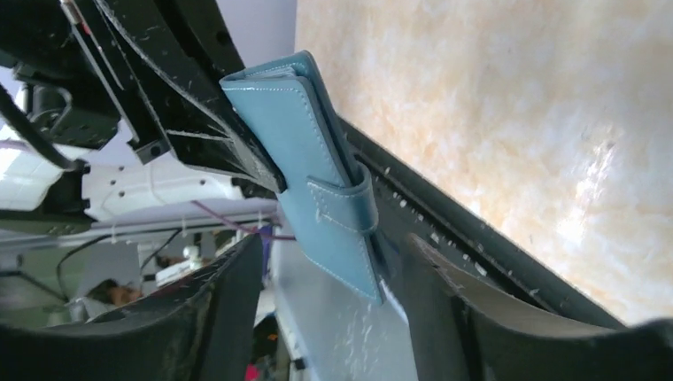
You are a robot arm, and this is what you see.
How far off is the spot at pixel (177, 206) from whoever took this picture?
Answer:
84.2 cm
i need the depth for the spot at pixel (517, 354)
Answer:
5.3 cm
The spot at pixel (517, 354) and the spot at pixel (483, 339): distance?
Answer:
1.2 cm
